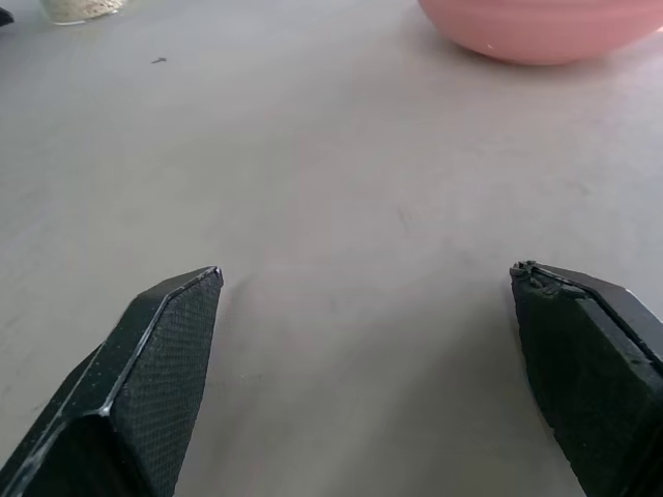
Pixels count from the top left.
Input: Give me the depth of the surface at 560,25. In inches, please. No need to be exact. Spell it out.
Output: six inches
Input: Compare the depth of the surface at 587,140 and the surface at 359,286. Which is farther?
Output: the surface at 587,140
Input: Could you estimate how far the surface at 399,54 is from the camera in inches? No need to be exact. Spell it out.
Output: eight inches
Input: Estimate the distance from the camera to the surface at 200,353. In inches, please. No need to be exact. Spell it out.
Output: three inches
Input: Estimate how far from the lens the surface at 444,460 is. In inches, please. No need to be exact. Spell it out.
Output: three inches
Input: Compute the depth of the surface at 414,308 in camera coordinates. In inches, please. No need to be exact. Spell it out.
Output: four inches
